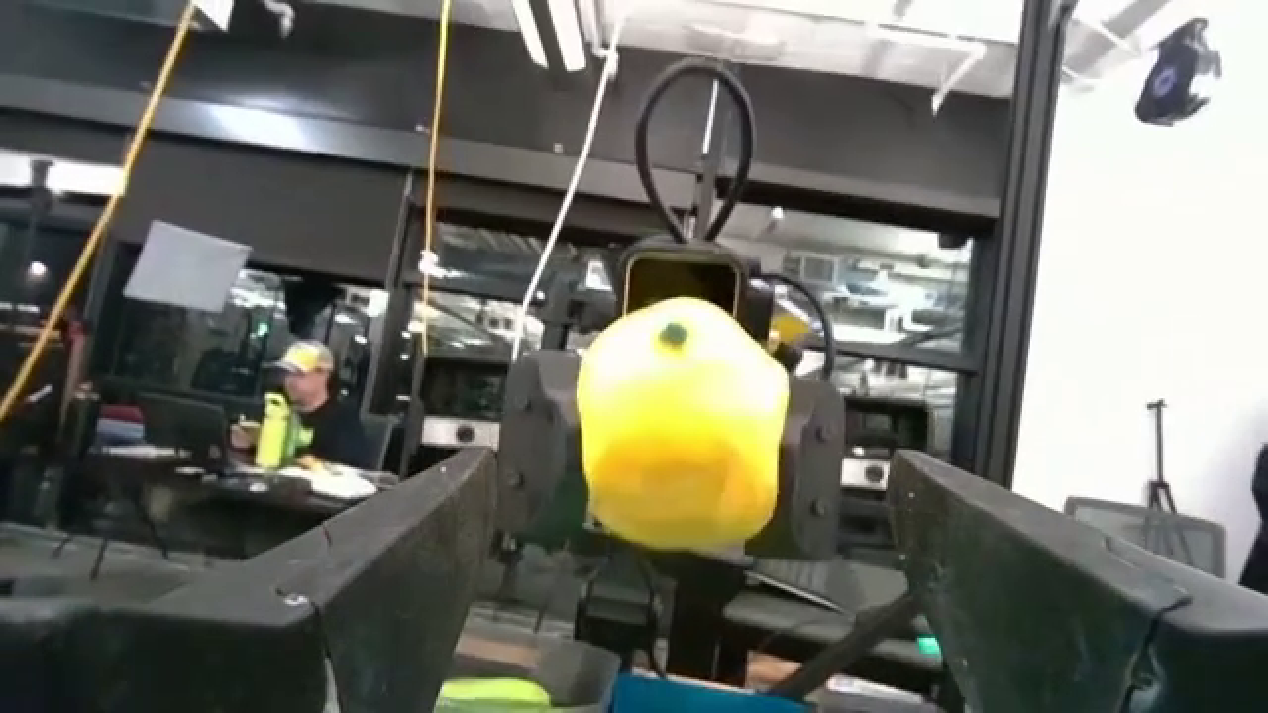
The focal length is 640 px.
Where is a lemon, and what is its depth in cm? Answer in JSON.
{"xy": [680, 383], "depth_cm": 12.8}
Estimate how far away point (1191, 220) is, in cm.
301.0
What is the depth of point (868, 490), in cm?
20.0
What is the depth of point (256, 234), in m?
3.391
